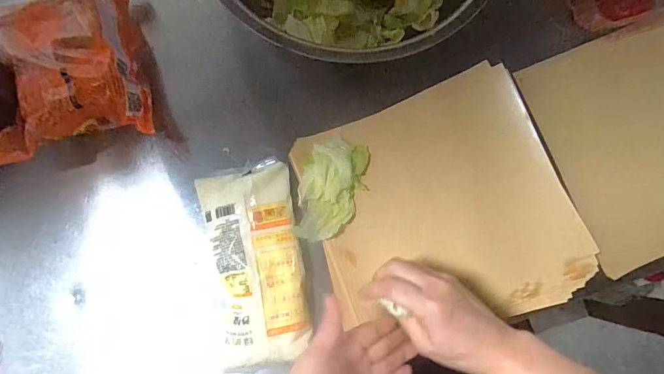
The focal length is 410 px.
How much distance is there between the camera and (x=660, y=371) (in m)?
1.47

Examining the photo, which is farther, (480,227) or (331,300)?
(480,227)

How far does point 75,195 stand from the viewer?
1.836ft

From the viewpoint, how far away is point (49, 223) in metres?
0.56

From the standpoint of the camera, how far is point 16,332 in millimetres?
555

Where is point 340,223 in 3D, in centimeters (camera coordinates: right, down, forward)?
(1.1, 4.8, 53.4)

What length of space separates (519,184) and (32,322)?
26.86 inches

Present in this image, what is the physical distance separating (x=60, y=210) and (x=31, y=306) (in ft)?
0.45

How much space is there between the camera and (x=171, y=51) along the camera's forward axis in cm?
61.7

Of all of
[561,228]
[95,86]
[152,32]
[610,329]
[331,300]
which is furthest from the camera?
[610,329]

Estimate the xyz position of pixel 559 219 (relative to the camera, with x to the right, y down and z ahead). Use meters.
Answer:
(0.298, 0.042, 0.536)

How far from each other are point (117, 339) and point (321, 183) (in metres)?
0.36

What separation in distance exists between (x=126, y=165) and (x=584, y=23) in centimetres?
68.9

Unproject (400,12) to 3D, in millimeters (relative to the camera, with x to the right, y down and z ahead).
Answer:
(96, -242, 569)

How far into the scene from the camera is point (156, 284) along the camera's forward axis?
610mm

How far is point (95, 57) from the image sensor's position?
1.581 feet

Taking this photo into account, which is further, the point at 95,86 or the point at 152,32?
the point at 152,32

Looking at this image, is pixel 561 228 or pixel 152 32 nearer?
pixel 561 228

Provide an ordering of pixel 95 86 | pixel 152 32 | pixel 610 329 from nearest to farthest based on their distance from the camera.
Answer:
pixel 95 86 < pixel 152 32 < pixel 610 329

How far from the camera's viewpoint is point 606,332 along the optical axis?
137.9cm

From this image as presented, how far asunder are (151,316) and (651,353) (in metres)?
1.72

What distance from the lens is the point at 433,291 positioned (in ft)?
1.35

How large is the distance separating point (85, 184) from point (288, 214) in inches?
11.33
